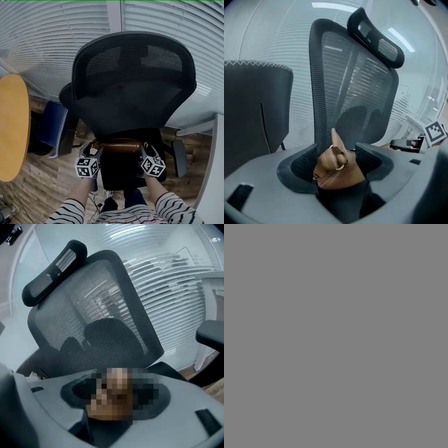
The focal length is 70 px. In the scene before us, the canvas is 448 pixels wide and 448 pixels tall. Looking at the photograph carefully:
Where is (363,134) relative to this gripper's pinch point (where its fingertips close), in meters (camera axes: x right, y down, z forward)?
(0.116, 0.051, 0.172)

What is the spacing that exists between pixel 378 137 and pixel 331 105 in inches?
15.06

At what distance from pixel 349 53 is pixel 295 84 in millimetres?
235

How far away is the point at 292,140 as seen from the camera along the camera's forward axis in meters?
0.364

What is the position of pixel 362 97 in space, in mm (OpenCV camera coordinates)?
(99, -54, 235)

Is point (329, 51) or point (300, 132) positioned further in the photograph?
point (300, 132)

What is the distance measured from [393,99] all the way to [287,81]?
0.540 m

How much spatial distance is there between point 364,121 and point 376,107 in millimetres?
96

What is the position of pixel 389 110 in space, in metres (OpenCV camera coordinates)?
(0.337, -0.007, 0.342)

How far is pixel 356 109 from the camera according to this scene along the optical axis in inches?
8.93

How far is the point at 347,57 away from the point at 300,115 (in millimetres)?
313

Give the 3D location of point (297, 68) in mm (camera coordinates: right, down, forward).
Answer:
(-154, -173, 216)

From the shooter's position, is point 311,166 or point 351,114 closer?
point 311,166

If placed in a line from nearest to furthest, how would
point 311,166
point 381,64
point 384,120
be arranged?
point 311,166 → point 381,64 → point 384,120

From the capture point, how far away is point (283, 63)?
0.633 ft

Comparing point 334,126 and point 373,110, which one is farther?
point 373,110

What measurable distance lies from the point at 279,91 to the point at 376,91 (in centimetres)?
36.9

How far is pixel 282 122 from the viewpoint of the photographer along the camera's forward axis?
229 millimetres

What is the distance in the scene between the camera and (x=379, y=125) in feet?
1.054

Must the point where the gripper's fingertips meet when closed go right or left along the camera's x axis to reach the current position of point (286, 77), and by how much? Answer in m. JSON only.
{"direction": "left", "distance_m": 0.163}

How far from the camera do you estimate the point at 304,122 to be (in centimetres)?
32.8

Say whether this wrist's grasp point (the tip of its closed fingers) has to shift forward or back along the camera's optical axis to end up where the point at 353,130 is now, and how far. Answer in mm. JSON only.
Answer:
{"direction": "forward", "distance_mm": 132}

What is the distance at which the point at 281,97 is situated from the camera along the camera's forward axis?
177mm

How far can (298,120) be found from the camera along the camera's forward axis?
0.316m

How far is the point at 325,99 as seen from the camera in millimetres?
178

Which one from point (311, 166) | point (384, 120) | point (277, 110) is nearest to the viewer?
point (311, 166)

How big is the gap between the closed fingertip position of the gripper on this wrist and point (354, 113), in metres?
0.136
